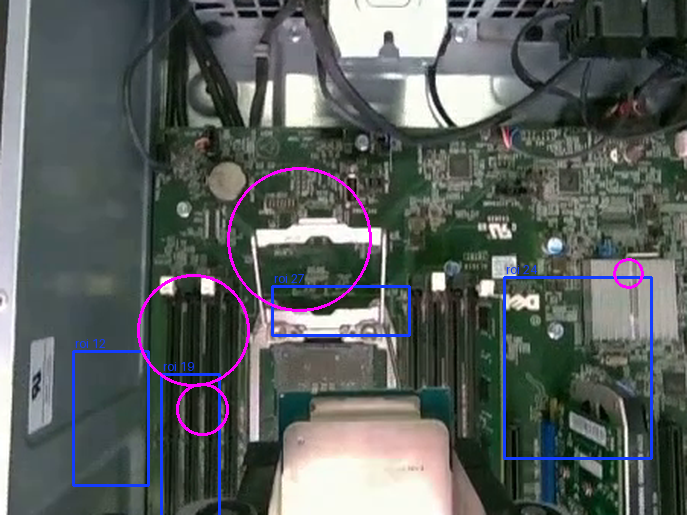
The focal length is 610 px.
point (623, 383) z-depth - 318 mm.
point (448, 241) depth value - 319 mm.
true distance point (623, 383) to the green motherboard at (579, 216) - 88 mm.
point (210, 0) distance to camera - 305 mm.
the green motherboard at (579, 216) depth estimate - 320 mm.
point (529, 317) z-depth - 319 mm.
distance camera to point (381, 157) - 320 mm.
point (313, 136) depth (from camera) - 320 mm.
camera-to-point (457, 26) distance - 334 mm.
